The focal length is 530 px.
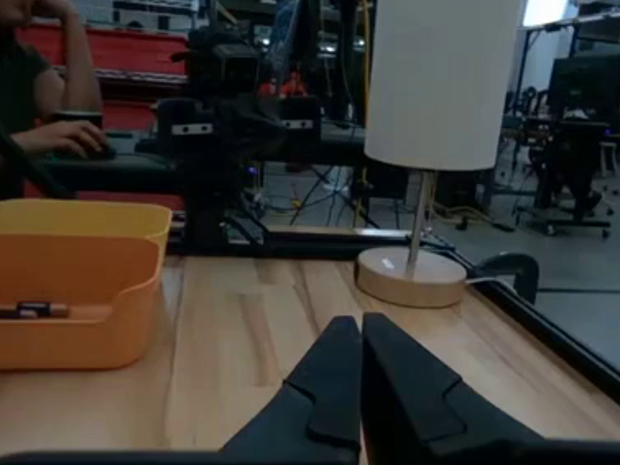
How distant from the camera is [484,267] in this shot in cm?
73.1

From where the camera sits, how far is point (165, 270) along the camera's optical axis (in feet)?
2.195

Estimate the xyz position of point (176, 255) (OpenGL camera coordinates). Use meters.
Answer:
(-0.183, -0.032, -0.729)

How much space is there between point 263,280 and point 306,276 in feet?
0.198

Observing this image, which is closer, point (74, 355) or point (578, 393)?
point (74, 355)

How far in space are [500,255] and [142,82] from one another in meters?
2.480

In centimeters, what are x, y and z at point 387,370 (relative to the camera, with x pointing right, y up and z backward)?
(1.1, -2.0, -7.9)

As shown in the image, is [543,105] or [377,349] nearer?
[377,349]

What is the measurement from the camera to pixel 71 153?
3.428ft

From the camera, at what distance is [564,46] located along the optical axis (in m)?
5.228

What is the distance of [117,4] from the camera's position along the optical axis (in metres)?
3.797

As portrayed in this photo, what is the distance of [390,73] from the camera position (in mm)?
613

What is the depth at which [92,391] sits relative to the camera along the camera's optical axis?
40.5cm

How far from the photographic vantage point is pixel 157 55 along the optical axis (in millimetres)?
2794

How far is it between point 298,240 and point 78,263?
36.5 centimetres

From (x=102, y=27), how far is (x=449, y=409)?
9.900ft

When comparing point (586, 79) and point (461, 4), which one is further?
point (586, 79)

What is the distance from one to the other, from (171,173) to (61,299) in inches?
22.23

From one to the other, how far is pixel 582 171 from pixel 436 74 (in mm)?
4540

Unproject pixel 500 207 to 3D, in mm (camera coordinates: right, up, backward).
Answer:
(1782, 227, -5095)

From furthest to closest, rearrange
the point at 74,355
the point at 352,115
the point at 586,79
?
the point at 586,79
the point at 352,115
the point at 74,355

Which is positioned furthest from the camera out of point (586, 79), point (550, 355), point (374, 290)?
point (586, 79)

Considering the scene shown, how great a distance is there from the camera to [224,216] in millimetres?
787
